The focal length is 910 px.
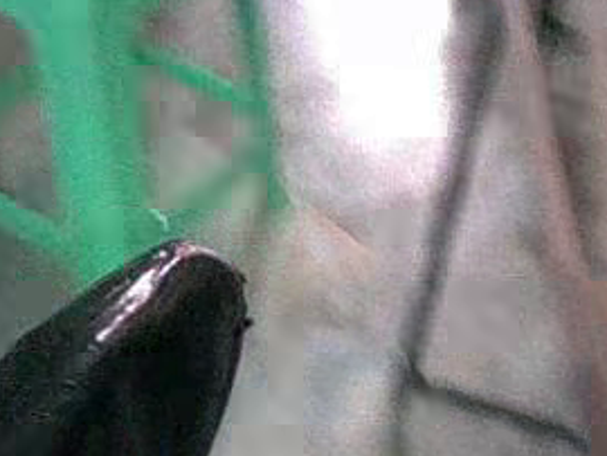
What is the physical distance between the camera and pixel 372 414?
0.924 meters

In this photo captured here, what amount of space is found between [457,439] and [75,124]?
1.524ft

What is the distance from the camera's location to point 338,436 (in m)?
0.905

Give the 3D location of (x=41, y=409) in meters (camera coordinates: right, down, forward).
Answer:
(-0.019, 0.013, 0.070)

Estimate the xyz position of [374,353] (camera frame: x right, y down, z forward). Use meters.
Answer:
(0.077, 0.135, 0.981)

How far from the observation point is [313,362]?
970 mm

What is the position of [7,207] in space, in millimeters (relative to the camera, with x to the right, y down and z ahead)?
(-278, -19, 934)

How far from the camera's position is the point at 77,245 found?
2.955 feet

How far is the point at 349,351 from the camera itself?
0.980m

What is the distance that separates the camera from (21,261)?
41.64 inches

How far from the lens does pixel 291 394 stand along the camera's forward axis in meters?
0.941

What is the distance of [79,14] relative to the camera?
775mm

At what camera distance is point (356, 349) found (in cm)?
98.3
